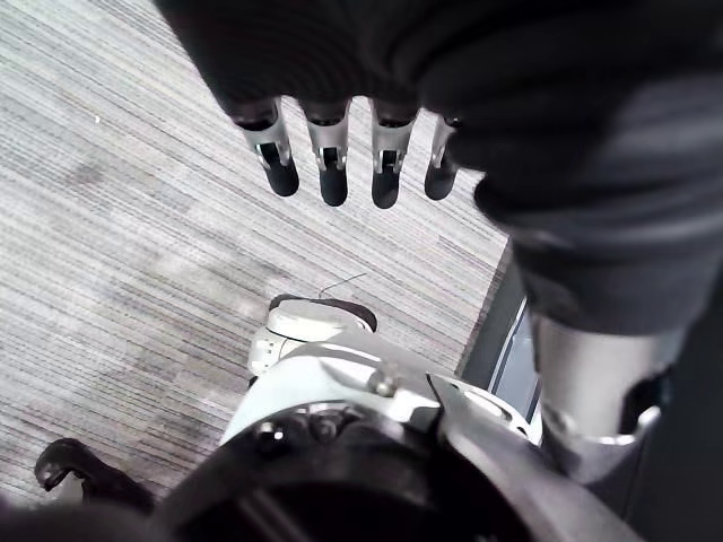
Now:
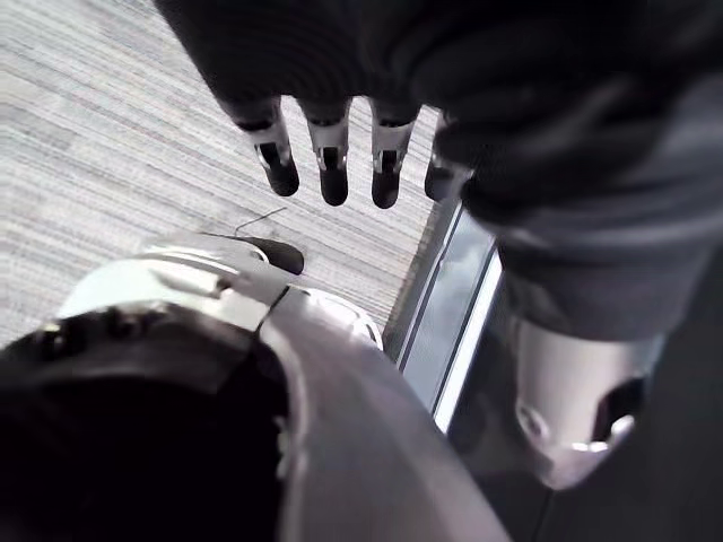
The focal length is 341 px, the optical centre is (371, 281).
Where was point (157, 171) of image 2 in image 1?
[260, 236]
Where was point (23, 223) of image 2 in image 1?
[138, 276]
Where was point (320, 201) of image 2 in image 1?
[395, 269]
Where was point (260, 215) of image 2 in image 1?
[343, 279]
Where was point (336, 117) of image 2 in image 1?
on the gripper
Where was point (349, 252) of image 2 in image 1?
[418, 317]
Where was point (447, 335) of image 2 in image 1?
[518, 407]
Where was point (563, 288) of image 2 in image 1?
on the gripper
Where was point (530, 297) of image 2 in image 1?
on the gripper
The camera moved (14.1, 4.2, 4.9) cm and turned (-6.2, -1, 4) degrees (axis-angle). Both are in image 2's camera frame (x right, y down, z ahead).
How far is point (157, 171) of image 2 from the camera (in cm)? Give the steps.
Same point in image 1: (260, 236)
Lens distortion: small
Corrected for the turn = (260, 236) rotated by (6.2, 1, -4) degrees = (260, 206)
Parallax in x = 260 - 157 = 103 px
Pixels from centre = 260 - 371 = -111 px
Depth = (focal length · move right - pixels from centre · move ahead) / parallax = (341 · 14.1 - (-111) · 4.9) / 103 = (4808.1 - (-543.9)) / 103 = 5352 / 103 = 52.0 cm
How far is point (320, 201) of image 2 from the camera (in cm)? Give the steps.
Same point in image 1: (395, 269)
Lens distortion: small
Corrected for the turn = (395, 269) rotated by (6.2, 1, -4) degrees = (399, 230)
Parallax in x = 399 - 320 = 79 px
Pixels from centre = 399 - 371 = 28 px
Depth = (focal length · move right - pixels from centre · move ahead) / parallax = (341 · 14.1 - 28 · 4.9) / 79 = (4808.1 - 137.2) / 79 = 4670.9 / 79 = 59.1 cm
